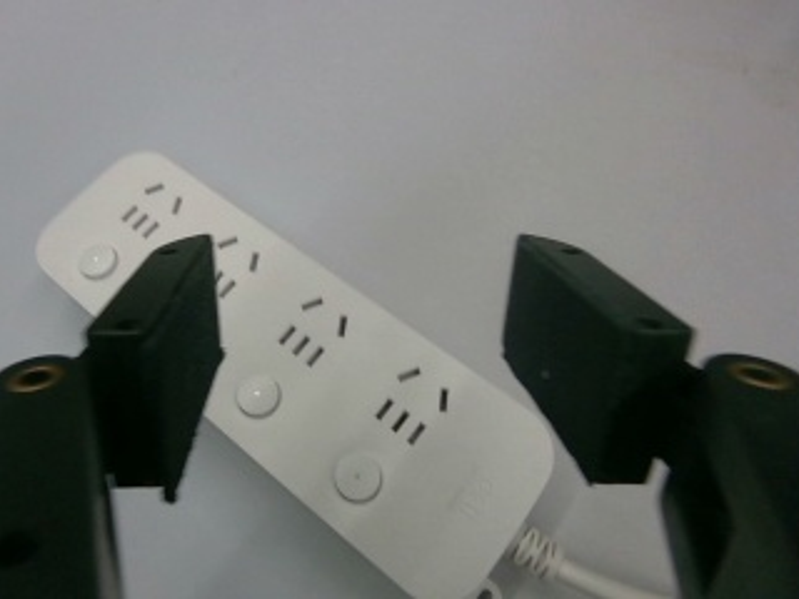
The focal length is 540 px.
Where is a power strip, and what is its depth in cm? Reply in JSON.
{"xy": [398, 443], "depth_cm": 17.0}
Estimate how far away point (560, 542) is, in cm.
18.1
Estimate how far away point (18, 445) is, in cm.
6.2
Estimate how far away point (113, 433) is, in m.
0.078
